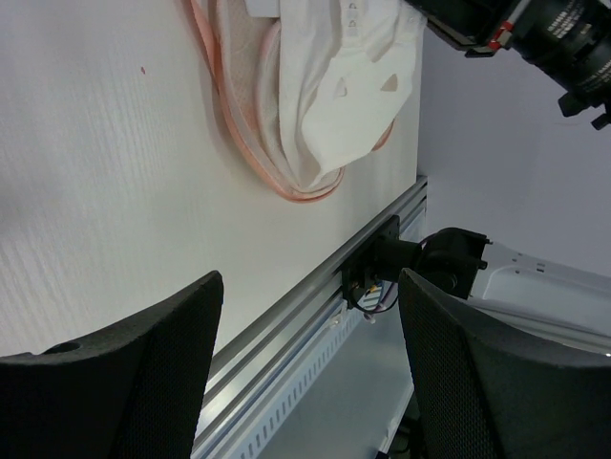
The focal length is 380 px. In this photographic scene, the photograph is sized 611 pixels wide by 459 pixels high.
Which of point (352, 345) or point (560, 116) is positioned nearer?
point (352, 345)

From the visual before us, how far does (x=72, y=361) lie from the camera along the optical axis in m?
0.061

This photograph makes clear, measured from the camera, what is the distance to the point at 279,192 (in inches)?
11.42

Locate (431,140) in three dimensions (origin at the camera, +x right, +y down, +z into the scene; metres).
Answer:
(0.243, -0.184, 0.753)

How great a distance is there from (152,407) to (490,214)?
2.575ft

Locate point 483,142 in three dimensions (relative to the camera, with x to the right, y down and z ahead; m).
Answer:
(0.328, -0.167, 0.707)

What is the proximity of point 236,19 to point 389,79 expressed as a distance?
0.140 meters

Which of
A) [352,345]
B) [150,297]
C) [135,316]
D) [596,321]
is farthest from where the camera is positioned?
[352,345]

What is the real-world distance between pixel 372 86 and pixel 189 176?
171 mm

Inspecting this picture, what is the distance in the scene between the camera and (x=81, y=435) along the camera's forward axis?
0.063 m

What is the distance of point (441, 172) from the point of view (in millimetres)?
771

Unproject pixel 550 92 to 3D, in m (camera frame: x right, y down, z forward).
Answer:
(0.404, -0.234, 0.623)

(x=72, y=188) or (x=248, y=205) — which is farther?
(x=248, y=205)

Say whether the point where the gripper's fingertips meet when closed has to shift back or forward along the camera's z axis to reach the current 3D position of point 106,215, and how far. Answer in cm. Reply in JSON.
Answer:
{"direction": "forward", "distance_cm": 5.1}

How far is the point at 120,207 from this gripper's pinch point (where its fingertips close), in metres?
0.123

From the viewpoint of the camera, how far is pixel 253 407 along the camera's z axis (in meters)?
0.350

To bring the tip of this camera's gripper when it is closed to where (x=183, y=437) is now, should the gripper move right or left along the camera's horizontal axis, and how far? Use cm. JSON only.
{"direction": "left", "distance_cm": 3.4}

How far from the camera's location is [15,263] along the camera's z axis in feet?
0.547

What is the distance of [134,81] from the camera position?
0.202 m

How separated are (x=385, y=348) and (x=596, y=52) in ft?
1.892

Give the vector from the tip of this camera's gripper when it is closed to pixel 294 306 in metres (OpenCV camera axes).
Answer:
(-0.015, 0.060, 0.241)

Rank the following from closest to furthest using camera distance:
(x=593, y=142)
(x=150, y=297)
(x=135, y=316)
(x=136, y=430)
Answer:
(x=136, y=430)
(x=135, y=316)
(x=150, y=297)
(x=593, y=142)

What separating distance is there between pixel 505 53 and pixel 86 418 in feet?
2.486

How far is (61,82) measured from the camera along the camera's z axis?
6.75 inches

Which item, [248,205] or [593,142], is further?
[593,142]

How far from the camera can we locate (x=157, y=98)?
0.215 m
